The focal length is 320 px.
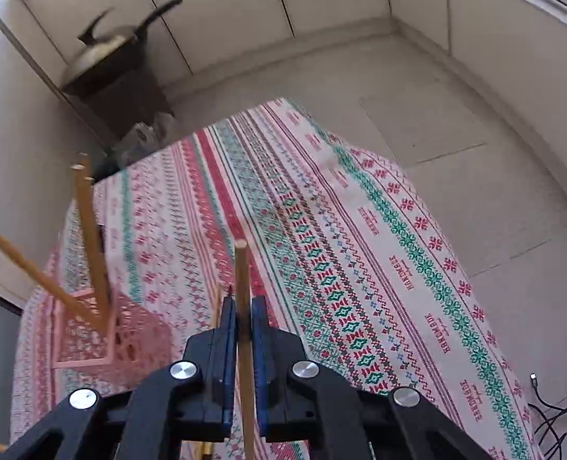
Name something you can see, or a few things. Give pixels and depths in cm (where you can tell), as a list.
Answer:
- pink lattice basket [124, 344]: 23.5 cm
- chopstick [242, 271]
- patterned tablecloth [355, 260]: 32.1 cm

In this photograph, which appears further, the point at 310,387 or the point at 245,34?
the point at 245,34

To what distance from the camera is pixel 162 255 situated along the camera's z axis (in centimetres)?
38.2

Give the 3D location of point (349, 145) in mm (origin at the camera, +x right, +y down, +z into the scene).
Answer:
(93, -116, 432)

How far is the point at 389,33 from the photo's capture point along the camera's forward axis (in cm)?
106.2

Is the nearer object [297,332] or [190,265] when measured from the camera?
[297,332]

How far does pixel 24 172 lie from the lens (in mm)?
624

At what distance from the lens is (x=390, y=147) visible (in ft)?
2.448

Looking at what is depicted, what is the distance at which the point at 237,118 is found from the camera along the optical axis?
50.1 centimetres

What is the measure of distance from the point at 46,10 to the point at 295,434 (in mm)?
1281

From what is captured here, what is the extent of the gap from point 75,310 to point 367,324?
27.5 cm

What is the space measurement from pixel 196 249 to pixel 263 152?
0.535 ft

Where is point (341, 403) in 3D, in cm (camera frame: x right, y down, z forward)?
(1.5, 4.1, 6.8)

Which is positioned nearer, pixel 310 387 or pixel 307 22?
pixel 310 387

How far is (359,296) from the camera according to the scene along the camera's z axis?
0.299 metres

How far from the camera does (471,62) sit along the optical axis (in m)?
0.691

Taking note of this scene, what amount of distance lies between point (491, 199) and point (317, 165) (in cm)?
46.2

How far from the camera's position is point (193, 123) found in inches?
40.25
